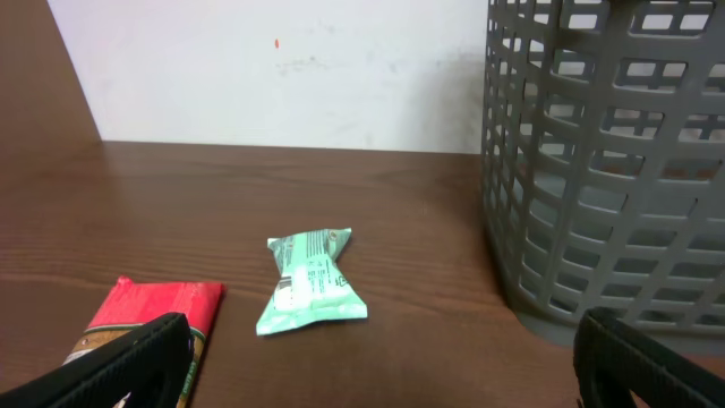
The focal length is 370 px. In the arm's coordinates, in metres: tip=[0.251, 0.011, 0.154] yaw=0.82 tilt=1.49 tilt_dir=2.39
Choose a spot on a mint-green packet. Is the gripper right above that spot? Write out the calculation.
Mint-green packet: pixel (315, 296)
Where the gripper would land: below the picture
Offset right in the picture ≈ -0.039 m
Offset up in the picture ≈ 0.152 m
Picture right, in the arm's axes = (cos(yaw), sin(yaw)) = (cos(0.82), sin(0.82)) = (0.682, 0.731)
Picture up, in the arm's axes = (-sin(yaw), cos(yaw)) = (-0.731, 0.682)
Move = offset right × picture right + offset up × picture up = -0.039 × (0.682, 0.731) + 0.152 × (-0.731, 0.682) = (-0.138, 0.075) m
Target = tip + move = (0.251, 0.011) + (-0.138, 0.075) = (0.113, 0.086) m
Length of the move = √((-0.138)² + 0.075²) = 0.157 m
Lined up (within 0.02 m)? 0.157 ≥ 0.02, so no
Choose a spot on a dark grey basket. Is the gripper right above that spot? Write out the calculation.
Dark grey basket: pixel (564, 239)
Where the gripper would land: below the picture
Offset right in the picture ≈ 0.129 m
Offset up in the picture ≈ 0.124 m
Picture right, in the arm's axes = (cos(yaw), sin(yaw)) = (cos(0.82), sin(0.82)) = (0.682, 0.731)
Picture up, in the arm's axes = (-sin(yaw), cos(yaw)) = (-0.731, 0.682)
Move = offset right × picture right + offset up × picture up = 0.129 × (0.682, 0.731) + 0.124 × (-0.731, 0.682) = (-0.003, 0.179) m
Target = tip + move = (0.251, 0.011) + (-0.003, 0.179) = (0.248, 0.190) m
Length of the move = √((-0.003)² + 0.179²) = 0.179 m
Lined up (within 0.02 m)? 0.179 ≥ 0.02, so no
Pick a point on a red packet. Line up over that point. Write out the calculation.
Red packet: pixel (137, 302)
Where the gripper would land: below the picture
Offset right in the picture ≈ -0.185 m
Offset up in the picture ≈ 0.150 m
Picture right, in the arm's axes = (cos(yaw), sin(yaw)) = (cos(0.82), sin(0.82)) = (0.682, 0.731)
Picture up, in the arm's axes = (-sin(yaw), cos(yaw)) = (-0.731, 0.682)
Move = offset right × picture right + offset up × picture up = -0.185 × (0.682, 0.731) + 0.150 × (-0.731, 0.682) = (-0.236, -0.033) m
Target = tip + move = (0.251, 0.011) + (-0.236, -0.033) = (0.015, -0.022) m
Length of the move = √((-0.236)² + (-0.033)²) = 0.238 m
Lined up before moving (within 0.02 m)? 0.238 ≥ 0.02, so no
